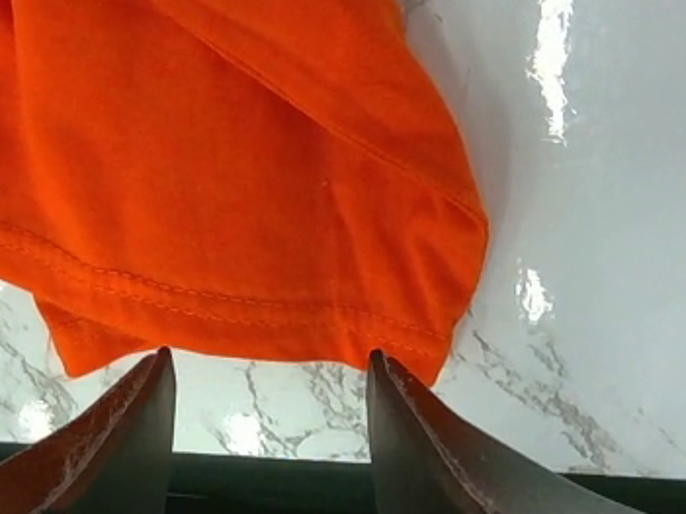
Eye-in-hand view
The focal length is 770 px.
- Which side would I find the orange cloth near (153, 108) on relative to my fingers, left or right? Tell me briefly.
- I'd say left.
- How far should the end effector advance along its axis to be level with the orange cloth near (153, 108)? Tell me briefly.
- About 73 mm along the axis.
